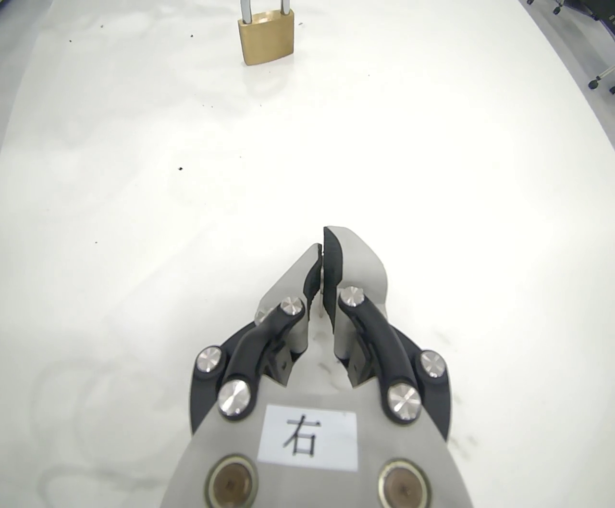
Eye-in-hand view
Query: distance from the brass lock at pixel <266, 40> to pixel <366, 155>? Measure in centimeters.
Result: 12.4 cm.
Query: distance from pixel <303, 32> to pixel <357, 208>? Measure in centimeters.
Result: 18.3 cm.
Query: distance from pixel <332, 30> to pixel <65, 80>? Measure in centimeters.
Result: 24.9 cm.
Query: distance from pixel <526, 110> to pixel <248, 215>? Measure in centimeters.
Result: 28.2 cm.
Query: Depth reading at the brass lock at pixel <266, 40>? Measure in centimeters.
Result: 18.1 cm.
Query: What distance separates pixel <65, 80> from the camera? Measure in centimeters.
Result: 18.1 cm.
